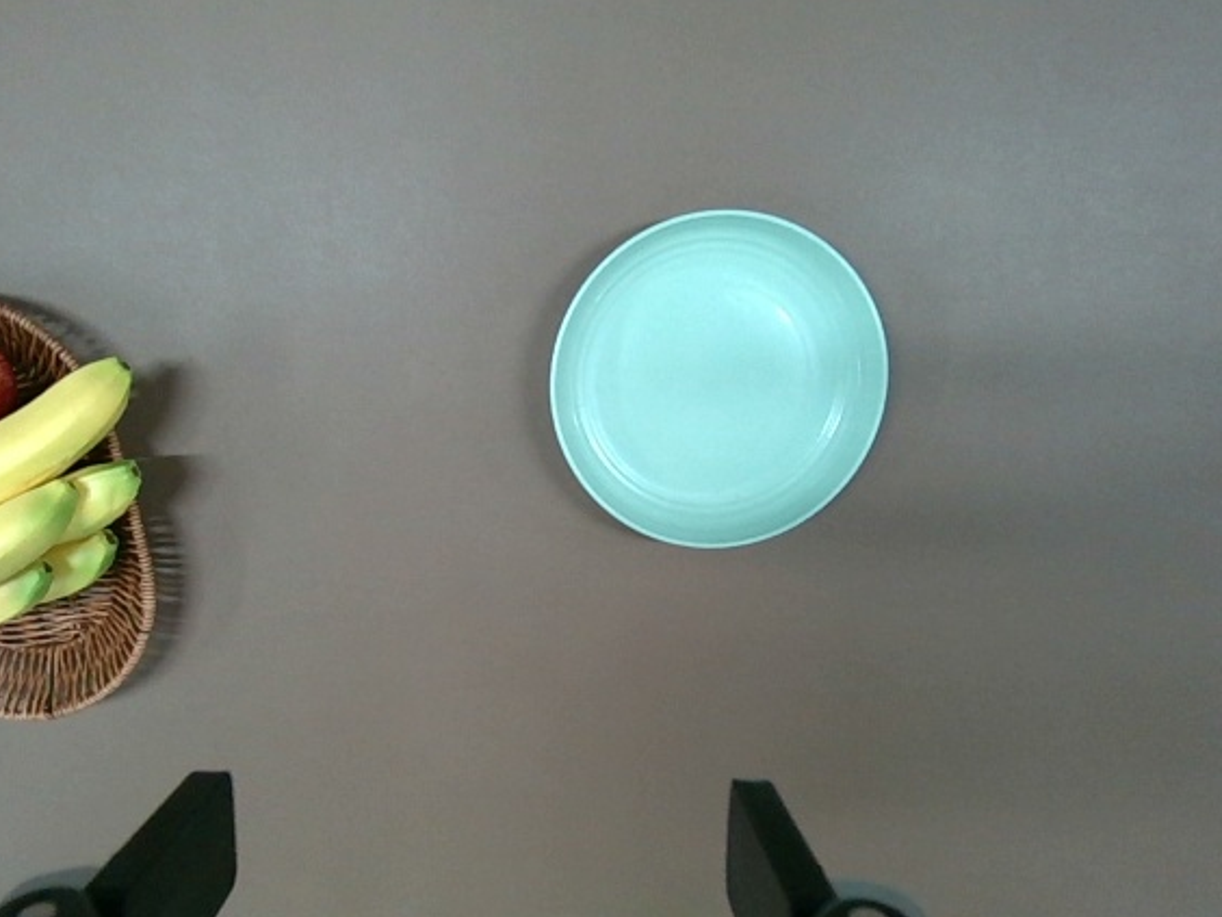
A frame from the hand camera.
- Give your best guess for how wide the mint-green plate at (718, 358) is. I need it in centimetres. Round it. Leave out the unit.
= 20
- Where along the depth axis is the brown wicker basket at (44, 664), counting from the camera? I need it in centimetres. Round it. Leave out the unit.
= 57
